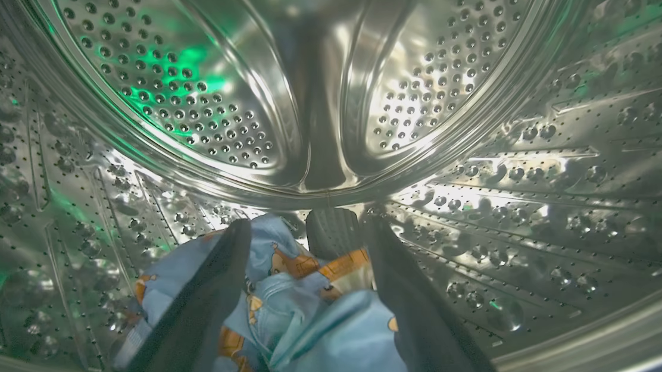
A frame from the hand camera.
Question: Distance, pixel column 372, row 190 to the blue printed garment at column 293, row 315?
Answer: 16.3 cm

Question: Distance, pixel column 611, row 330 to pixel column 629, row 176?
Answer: 13.2 cm

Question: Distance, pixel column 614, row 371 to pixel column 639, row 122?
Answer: 17.9 cm

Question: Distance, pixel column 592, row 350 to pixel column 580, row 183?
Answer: 14.4 cm

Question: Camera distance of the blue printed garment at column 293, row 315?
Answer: 17.4 cm

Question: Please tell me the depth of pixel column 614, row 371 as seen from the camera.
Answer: 12.2 cm

